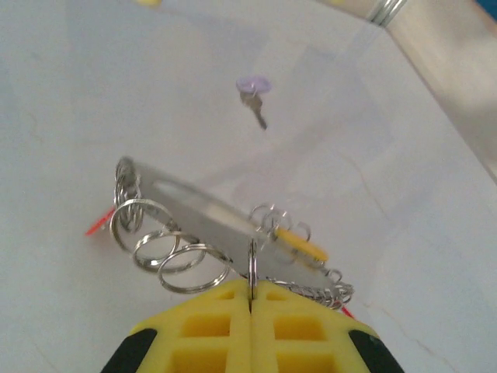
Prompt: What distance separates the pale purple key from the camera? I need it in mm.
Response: 341

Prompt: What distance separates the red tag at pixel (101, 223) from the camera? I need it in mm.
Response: 194

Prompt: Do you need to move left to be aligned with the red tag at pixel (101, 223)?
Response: Yes

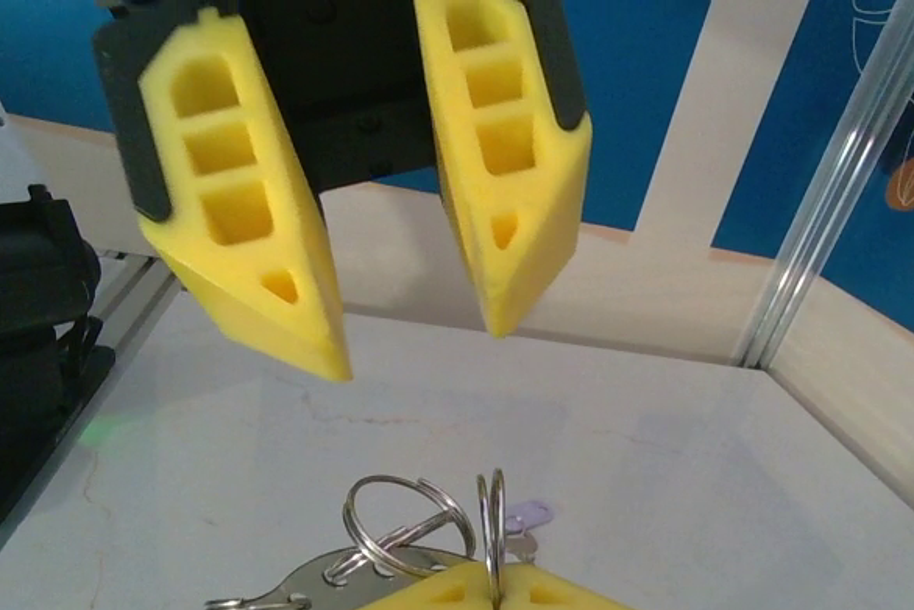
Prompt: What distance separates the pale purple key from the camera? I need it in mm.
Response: 443

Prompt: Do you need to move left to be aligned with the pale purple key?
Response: No

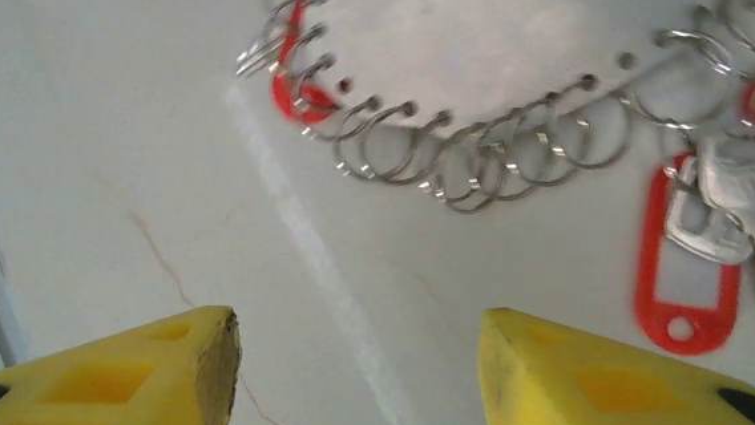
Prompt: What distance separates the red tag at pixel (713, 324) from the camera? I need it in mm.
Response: 125

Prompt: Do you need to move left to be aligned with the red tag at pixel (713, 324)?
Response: No

